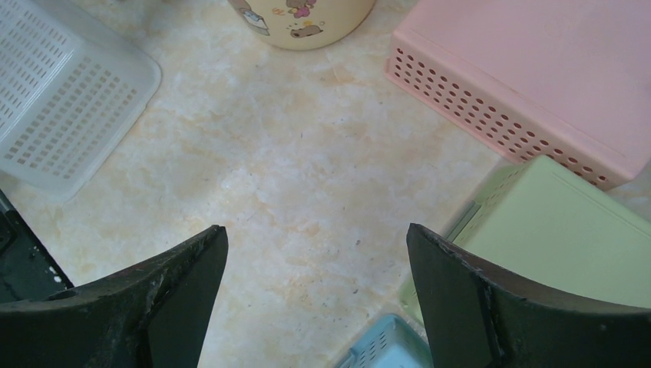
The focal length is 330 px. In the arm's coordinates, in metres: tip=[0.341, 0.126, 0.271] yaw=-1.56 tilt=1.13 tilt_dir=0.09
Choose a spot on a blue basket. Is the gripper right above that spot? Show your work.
Blue basket: pixel (389, 348)
Spot straight below the gripper: (353, 258)
Gap right in the image ≈ 0.036 m
Gap up in the image ≈ -0.083 m
Image right, in the arm's axes = (cos(yaw), sin(yaw)) = (cos(-1.56), sin(-1.56)) = (0.011, -1.000)
Image up, in the arm's axes = (-sin(yaw), cos(yaw)) = (1.000, 0.011)
Move = gap right × image right + gap up × image up = 0.036 × (0.011, -1.000) + (-0.083) × (1.000, 0.011) = (-0.083, -0.037) m
New position = tip + move = (0.341, 0.126) + (-0.083, -0.037) = (0.258, 0.089) m
Distance to move = √((-0.083)² + (-0.037)²) = 0.091 m
Lined up (within 0.02 m)? 0.091 ≥ 0.02, so no
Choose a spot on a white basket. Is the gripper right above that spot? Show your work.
White basket: pixel (80, 80)
Spot straight below the gripper: (353, 258)
Gap right in the image ≈ -0.345 m
Gap up in the image ≈ 0.220 m
Image right, in the arm's axes = (cos(yaw), sin(yaw)) = (cos(-1.56), sin(-1.56)) = (0.011, -1.000)
Image up, in the arm's axes = (-sin(yaw), cos(yaw)) = (1.000, 0.011)
Move = gap right × image right + gap up × image up = -0.345 × (0.011, -1.000) + 0.220 × (1.000, 0.011) = (0.216, 0.347) m
New position = tip + move = (0.341, 0.126) + (0.216, 0.347) = (0.557, 0.473) m
Distance to move = √(0.216² + 0.347²) = 0.409 m
Lined up (within 0.02 m)? 0.409 ≥ 0.02, so no
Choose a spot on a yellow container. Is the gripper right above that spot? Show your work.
Yellow container: pixel (297, 24)
Spot straight below the gripper: (353, 258)
Gap right in the image ≈ -0.058 m
Gap up in the image ≈ 0.269 m
Image right, in the arm's axes = (cos(yaw), sin(yaw)) = (cos(-1.56), sin(-1.56)) = (0.011, -1.000)
Image up, in the arm's axes = (-sin(yaw), cos(yaw)) = (1.000, 0.011)
Move = gap right × image right + gap up × image up = -0.058 × (0.011, -1.000) + 0.269 × (1.000, 0.011) = (0.268, 0.061) m
New position = tip + move = (0.341, 0.126) + (0.268, 0.061) = (0.609, 0.187) m
Distance to move = √(0.268² + 0.061²) = 0.275 m
Lined up (within 0.02 m)? 0.275 ≥ 0.02, so no
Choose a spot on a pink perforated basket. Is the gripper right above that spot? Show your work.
Pink perforated basket: pixel (530, 68)
Spot straight below the gripper: (353, 258)
Gap right in the image ≈ 0.182 m
Gap up in the image ≈ 0.176 m
Image right, in the arm's axes = (cos(yaw), sin(yaw)) = (cos(-1.56), sin(-1.56)) = (0.011, -1.000)
Image up, in the arm's axes = (-sin(yaw), cos(yaw)) = (1.000, 0.011)
Move = gap right × image right + gap up × image up = 0.182 × (0.011, -1.000) + 0.176 × (1.000, 0.011) = (0.178, -0.180) m
New position = tip + move = (0.341, 0.126) + (0.178, -0.180) = (0.519, -0.054) m
Distance to move = √(0.178² + (-0.180)²) = 0.253 m
Lined up (within 0.02 m)? 0.253 ≥ 0.02, so no
